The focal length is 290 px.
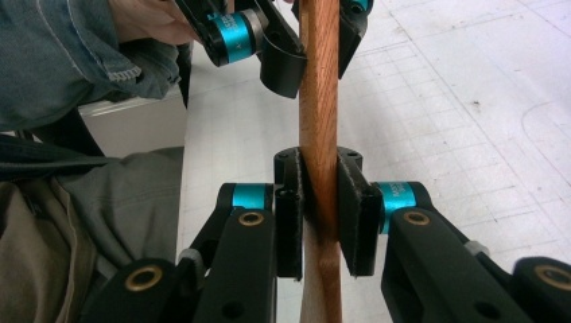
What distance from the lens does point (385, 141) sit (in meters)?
0.237

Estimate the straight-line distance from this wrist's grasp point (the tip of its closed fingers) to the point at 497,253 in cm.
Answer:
14.3

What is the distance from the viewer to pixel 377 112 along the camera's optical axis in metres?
0.258

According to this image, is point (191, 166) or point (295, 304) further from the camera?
point (191, 166)

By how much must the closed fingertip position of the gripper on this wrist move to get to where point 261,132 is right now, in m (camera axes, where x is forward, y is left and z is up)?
(0.156, 0.031, 0.032)

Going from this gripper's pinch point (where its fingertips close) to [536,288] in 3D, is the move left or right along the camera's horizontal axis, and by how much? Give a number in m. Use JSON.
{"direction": "right", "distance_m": 0.033}

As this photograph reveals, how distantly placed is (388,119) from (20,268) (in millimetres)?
332

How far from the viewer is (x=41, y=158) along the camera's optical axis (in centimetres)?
38.2

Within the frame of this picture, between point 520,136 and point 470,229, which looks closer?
point 470,229

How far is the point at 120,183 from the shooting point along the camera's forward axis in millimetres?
332

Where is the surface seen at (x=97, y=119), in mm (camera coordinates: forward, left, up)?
(1369, 887, 195)

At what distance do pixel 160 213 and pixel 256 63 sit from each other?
196mm

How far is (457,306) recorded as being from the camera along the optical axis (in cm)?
4.3

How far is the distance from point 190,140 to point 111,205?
12.8cm

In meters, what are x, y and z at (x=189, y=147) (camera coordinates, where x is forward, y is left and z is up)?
(0.274, 0.091, 0.012)

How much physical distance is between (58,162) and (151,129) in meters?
0.943

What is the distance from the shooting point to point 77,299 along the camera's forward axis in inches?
10.07

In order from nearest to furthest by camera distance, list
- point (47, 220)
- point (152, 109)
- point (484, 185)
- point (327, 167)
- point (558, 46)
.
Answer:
point (327, 167), point (484, 185), point (558, 46), point (47, 220), point (152, 109)

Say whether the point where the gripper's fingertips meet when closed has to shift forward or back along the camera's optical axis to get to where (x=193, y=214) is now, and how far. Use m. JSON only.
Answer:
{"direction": "forward", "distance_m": 0.117}

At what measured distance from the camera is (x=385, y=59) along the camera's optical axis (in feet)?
0.973

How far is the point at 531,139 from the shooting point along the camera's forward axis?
0.215 meters

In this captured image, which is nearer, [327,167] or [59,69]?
[327,167]

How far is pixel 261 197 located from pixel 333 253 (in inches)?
1.18

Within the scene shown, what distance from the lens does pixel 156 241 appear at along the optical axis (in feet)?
0.998

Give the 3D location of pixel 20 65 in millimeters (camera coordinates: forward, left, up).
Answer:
(231, 210, 76)

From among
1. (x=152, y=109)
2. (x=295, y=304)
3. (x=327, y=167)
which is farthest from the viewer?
(x=152, y=109)

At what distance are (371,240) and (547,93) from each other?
0.258m
